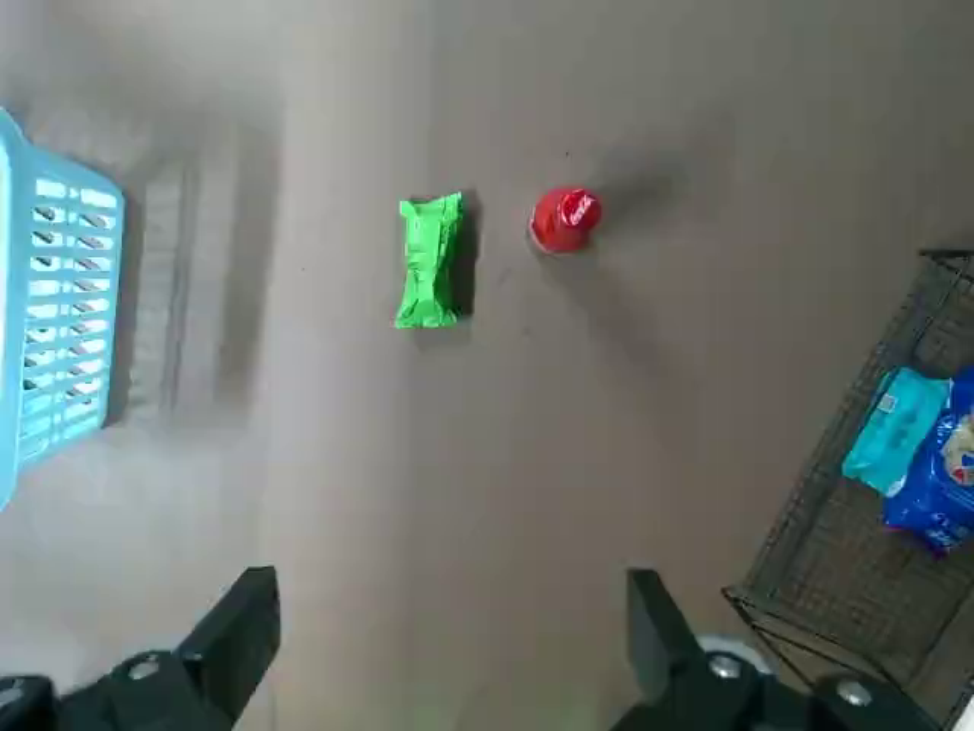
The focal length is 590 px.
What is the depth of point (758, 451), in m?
0.600
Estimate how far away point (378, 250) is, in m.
0.570
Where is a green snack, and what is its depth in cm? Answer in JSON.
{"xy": [434, 220], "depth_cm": 54.5}
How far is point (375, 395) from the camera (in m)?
0.590
